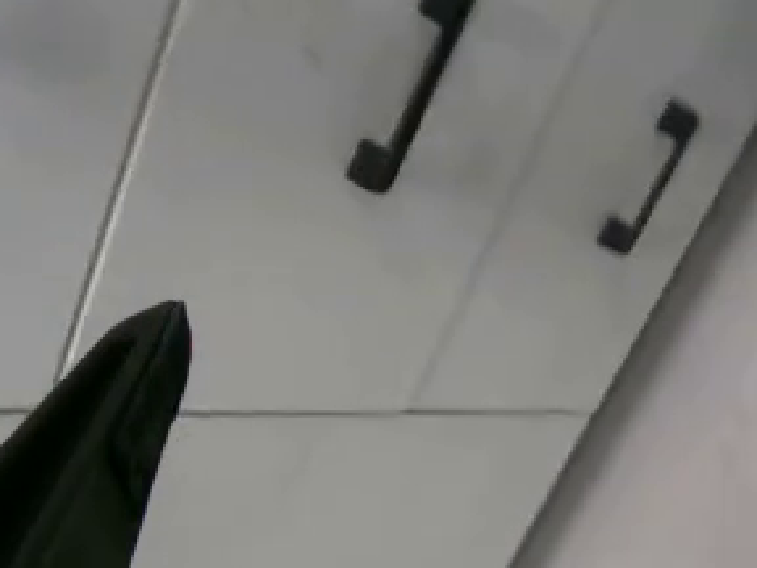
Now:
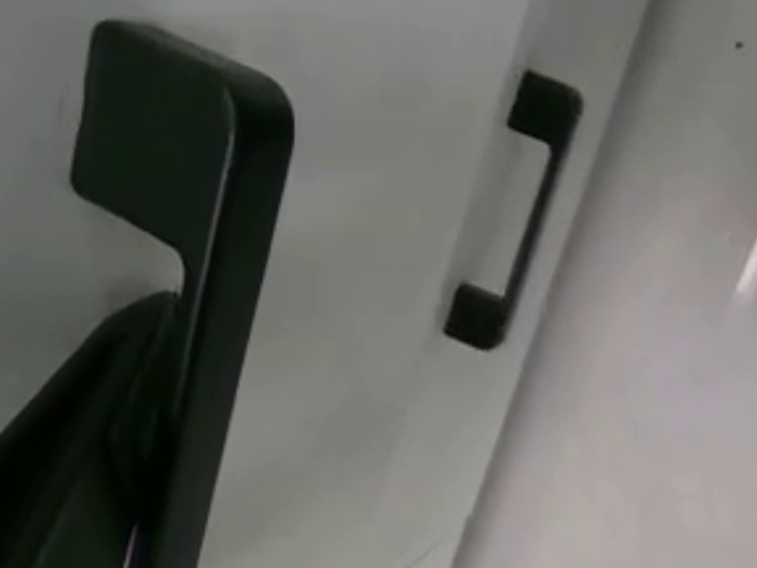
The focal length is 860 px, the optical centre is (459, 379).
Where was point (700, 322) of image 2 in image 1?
out of view
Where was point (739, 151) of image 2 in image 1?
out of view
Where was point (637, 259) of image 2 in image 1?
[752, 269]
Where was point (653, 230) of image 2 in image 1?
out of view
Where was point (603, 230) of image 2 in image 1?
[734, 247]
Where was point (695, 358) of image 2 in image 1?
out of view
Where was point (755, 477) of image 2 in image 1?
out of view
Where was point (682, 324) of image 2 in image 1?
out of view
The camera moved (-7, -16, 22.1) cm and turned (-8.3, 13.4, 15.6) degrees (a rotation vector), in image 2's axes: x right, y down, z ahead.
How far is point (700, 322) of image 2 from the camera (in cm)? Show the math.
Match in image 1: out of view, so can't triangulate
Depth ≈ 47.2 cm
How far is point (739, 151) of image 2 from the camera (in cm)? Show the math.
Match in image 1: out of view, so can't triangulate
Depth ≈ 44.5 cm
